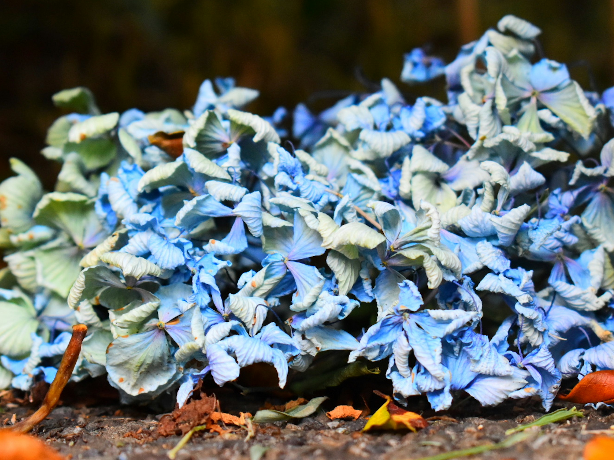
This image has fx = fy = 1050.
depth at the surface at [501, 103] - 10.0 inches
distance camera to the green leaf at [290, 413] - 9.6 inches
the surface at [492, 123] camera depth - 10.1 inches
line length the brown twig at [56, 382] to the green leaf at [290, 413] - 2.1 inches
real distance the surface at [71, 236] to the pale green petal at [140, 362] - 1.8 inches
